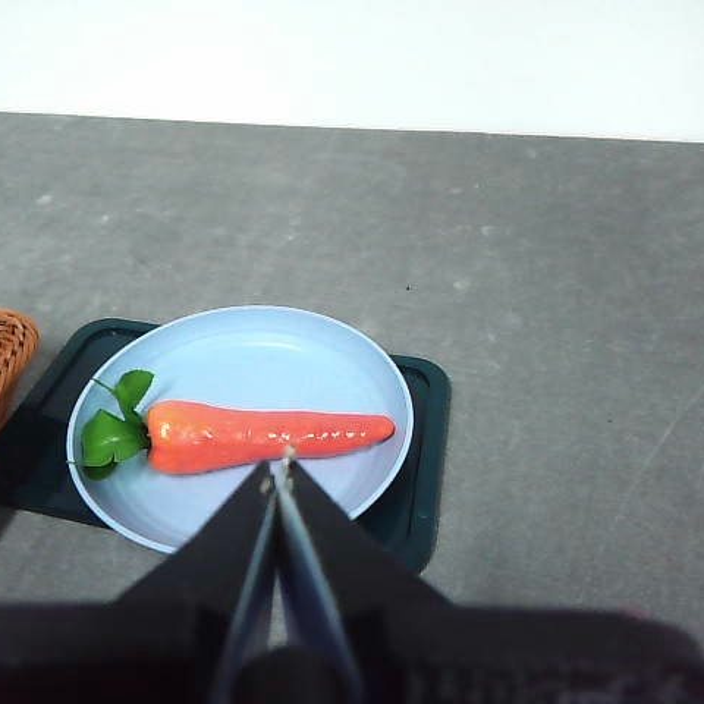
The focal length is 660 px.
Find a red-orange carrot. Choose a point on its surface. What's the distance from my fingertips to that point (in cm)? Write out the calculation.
Where the fingertips would meet: pixel (282, 509), depth ≈ 12.3 cm
Red-orange carrot: pixel (266, 431), depth ≈ 36.3 cm
Forward = object depth − fingertip depth = 36.3 − 12.3 = 24.0 cm
Right of the fingertips ≈ -0.7 cm
Down from the fingertips ≈ 1.5 cm
Total distance = √(forward² + right² + down²) = √(24.0² + (-0.7)² + 1.5²) = 24.1 cm
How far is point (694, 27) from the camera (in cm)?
60.3
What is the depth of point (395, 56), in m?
0.686
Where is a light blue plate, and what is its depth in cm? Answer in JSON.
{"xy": [238, 354], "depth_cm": 44.5}
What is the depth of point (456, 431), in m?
0.403
